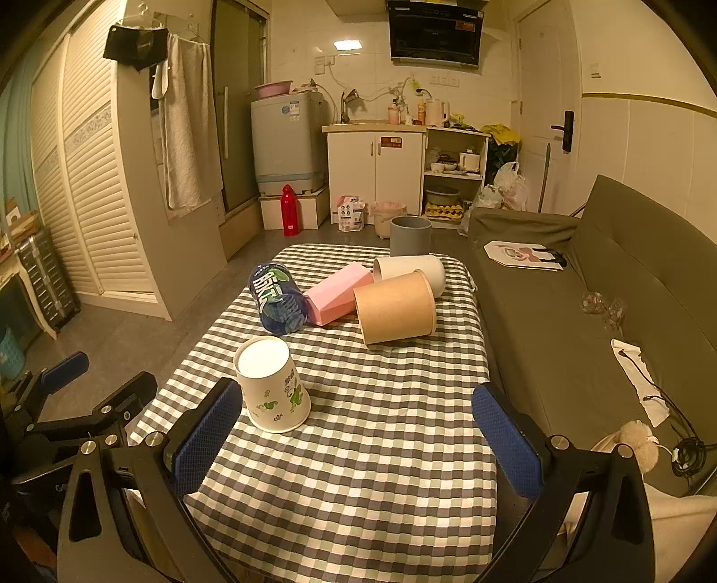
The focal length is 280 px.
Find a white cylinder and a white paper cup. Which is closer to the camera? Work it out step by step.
White cylinder: at (386, 268), depth ≈ 39.0 cm
White paper cup: at (277, 402), depth ≈ 23.0 cm
Depths: 23.0 < 39.0
Answer: white paper cup
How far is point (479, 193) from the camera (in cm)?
188.9
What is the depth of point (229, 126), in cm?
143.2
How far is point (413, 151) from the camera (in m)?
1.735
